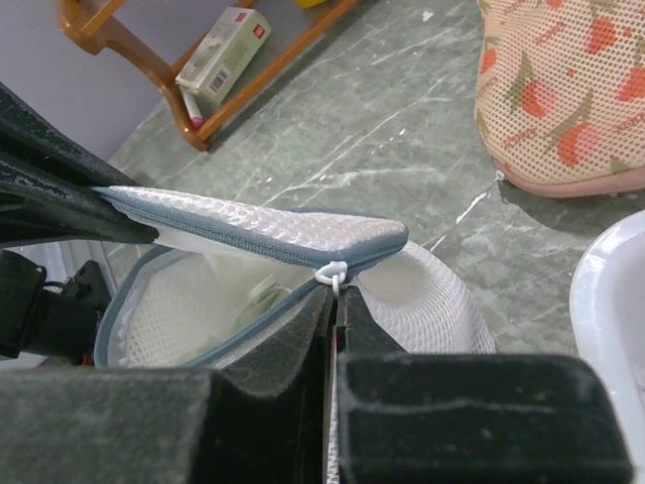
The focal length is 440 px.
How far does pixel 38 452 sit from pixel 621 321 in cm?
17.4

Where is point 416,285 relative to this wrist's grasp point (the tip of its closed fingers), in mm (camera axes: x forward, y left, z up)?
(20, -31, 1)

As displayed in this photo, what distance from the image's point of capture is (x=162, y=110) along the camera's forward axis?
2.088ft

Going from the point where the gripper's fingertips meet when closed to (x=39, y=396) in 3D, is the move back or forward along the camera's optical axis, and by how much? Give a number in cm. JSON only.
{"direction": "back", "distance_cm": 11.5}

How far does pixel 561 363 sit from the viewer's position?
0.108 feet

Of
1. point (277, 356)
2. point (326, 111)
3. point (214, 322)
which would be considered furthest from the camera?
point (326, 111)

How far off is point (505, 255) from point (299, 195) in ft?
0.657

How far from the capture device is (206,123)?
1.677ft

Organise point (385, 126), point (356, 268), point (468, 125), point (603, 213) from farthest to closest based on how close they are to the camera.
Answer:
point (385, 126) > point (468, 125) > point (603, 213) > point (356, 268)

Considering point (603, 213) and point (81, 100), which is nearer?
point (603, 213)

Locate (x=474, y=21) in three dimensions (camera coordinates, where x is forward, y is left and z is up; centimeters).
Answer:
(37.9, -13.6, 19.7)

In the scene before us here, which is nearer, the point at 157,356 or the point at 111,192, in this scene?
the point at 111,192

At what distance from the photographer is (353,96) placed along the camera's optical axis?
427mm

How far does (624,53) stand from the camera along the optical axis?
24.3cm

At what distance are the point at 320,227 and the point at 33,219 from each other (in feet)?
0.332

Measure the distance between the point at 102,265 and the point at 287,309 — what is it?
0.470m

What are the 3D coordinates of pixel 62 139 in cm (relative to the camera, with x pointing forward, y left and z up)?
(14.8, 8.4, 3.3)

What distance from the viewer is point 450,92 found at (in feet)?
1.186

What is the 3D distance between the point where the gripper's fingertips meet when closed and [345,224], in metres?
0.026

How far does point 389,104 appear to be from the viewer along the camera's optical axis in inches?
15.60

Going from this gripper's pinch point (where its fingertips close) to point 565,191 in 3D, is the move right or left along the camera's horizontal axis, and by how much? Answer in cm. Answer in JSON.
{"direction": "right", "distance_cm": 13.7}

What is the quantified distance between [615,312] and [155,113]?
64.0cm

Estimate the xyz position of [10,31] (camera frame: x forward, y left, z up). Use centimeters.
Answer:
(55.1, 37.4, 25.3)

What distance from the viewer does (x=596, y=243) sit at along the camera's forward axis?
0.157 meters

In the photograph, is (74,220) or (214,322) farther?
(214,322)

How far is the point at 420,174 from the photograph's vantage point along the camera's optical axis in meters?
0.345

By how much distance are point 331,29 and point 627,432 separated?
1.573 feet
